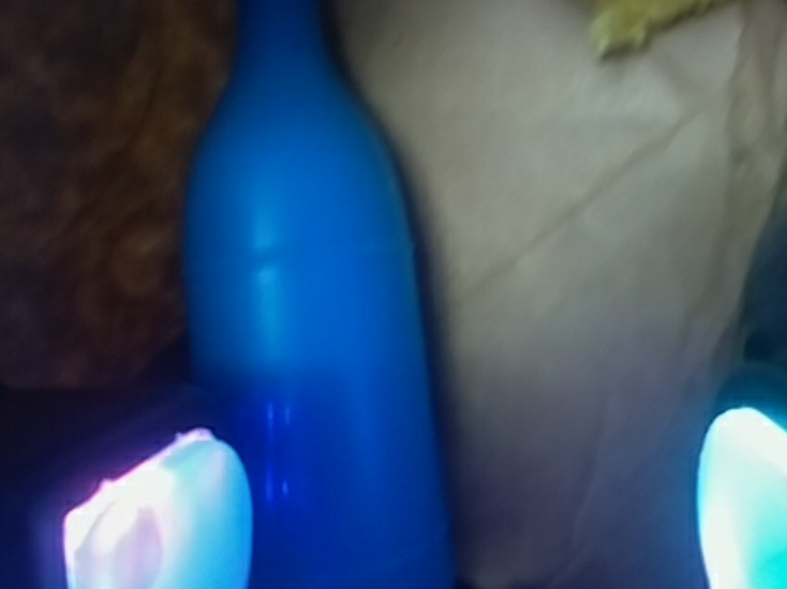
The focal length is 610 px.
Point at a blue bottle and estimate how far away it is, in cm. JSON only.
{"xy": [304, 310], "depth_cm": 8.2}
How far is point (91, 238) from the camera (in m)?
0.098
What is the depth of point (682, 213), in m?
0.081
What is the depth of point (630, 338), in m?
0.085
